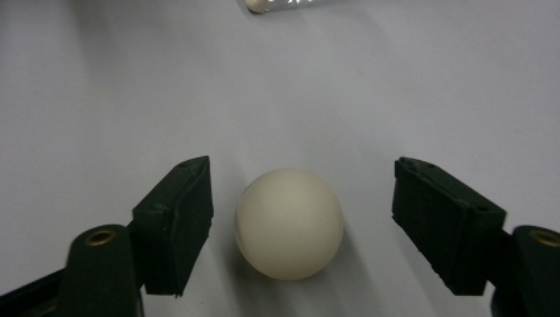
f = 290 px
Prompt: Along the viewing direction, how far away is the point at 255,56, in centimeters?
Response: 17.0 centimeters.

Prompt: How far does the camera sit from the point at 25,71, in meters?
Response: 0.159 meters.

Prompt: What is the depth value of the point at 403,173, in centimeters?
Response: 9.1 centimeters.

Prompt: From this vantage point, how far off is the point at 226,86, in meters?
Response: 0.159 meters.

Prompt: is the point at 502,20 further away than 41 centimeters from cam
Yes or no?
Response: No.

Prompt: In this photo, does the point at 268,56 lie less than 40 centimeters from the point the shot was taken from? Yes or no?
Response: Yes.

